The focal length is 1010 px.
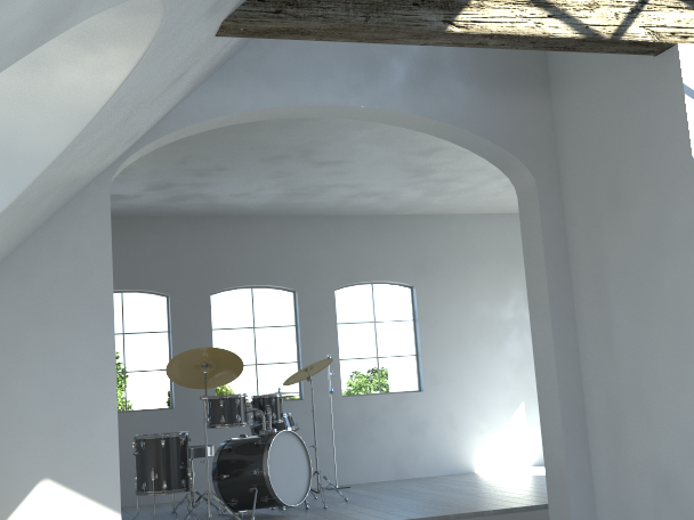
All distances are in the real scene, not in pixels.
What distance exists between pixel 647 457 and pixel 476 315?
616 centimetres

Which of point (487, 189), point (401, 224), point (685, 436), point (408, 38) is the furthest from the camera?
point (401, 224)

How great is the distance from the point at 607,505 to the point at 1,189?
3.85m

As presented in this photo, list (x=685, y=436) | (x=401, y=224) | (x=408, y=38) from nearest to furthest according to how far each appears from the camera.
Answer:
(x=408, y=38), (x=685, y=436), (x=401, y=224)

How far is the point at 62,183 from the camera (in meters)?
4.60

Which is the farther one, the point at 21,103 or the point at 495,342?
the point at 495,342

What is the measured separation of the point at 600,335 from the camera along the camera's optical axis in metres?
5.91

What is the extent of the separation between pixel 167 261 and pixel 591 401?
18.9 ft

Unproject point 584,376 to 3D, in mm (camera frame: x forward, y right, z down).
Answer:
(6090, 1423, 699)

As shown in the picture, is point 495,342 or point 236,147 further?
point 495,342

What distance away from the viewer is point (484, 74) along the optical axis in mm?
6237

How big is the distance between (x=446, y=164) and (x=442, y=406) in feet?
10.9

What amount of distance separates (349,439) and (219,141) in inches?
172

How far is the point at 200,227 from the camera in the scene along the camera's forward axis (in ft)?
35.5

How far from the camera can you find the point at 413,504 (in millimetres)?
8491

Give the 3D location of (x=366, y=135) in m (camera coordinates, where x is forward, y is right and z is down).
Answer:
(7.93, 0.16, -0.98)

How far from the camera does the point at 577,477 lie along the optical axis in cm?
601

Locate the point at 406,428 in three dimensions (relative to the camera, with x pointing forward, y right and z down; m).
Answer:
(11.19, 0.66, 1.85)

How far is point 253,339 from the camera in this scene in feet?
35.8

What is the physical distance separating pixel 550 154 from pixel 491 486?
4.33m

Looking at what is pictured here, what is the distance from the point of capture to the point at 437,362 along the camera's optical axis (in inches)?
450

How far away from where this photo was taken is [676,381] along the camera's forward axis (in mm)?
5259

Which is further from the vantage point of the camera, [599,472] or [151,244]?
[151,244]
